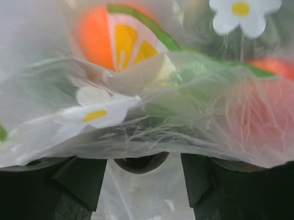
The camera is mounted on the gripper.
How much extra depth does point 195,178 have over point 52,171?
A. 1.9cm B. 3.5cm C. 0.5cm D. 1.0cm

B

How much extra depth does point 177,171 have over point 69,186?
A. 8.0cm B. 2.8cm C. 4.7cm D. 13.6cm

D

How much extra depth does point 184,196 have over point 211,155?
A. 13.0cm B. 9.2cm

A

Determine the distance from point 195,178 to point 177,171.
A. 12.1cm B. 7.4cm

A

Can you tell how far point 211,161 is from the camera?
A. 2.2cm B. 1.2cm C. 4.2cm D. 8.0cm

D

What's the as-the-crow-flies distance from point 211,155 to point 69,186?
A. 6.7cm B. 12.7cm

A

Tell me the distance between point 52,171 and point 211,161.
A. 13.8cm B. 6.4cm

B

